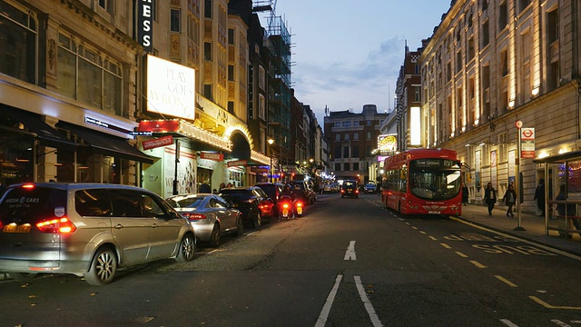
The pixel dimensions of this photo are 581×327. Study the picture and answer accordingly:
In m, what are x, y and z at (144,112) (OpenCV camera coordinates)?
(-7.00, -2.46, 24.67)

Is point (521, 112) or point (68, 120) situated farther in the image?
point (521, 112)

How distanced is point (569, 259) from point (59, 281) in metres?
10.7

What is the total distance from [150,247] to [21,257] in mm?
2340

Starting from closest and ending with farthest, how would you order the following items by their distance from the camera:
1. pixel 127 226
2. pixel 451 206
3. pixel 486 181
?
pixel 127 226, pixel 451 206, pixel 486 181

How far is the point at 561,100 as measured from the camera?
24688 mm

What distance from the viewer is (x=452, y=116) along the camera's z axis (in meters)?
49.6

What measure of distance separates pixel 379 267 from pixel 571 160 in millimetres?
8456

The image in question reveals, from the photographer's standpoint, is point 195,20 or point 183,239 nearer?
point 183,239

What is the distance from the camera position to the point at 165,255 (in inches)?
405

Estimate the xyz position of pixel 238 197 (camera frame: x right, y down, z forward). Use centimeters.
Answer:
(-195, 127, 1920)

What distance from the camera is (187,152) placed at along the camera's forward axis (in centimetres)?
3086

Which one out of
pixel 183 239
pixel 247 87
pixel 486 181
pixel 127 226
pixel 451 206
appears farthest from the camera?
pixel 247 87

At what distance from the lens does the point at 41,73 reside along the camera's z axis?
16.5m

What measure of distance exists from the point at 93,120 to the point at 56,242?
12607mm

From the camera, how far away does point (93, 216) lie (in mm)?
8336

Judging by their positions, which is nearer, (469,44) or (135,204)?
(135,204)

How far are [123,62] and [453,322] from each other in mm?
20057

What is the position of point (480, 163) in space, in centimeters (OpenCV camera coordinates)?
(1479, 4, 3994)

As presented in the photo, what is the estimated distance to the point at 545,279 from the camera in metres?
9.14

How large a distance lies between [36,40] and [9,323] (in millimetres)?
12634

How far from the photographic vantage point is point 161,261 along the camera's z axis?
11273 millimetres

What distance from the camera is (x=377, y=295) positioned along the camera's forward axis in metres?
7.63
